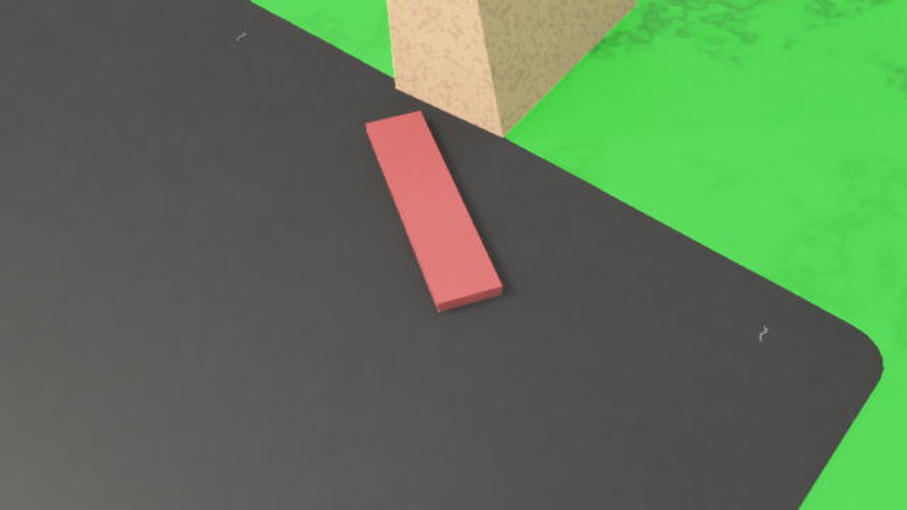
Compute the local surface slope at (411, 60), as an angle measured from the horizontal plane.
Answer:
90 degrees.
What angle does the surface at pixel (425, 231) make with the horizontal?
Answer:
0 degrees.
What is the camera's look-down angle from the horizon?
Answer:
50 degrees.
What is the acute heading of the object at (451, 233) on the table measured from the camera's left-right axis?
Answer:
72 degrees.
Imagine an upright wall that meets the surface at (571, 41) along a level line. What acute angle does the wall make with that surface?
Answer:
12 degrees.
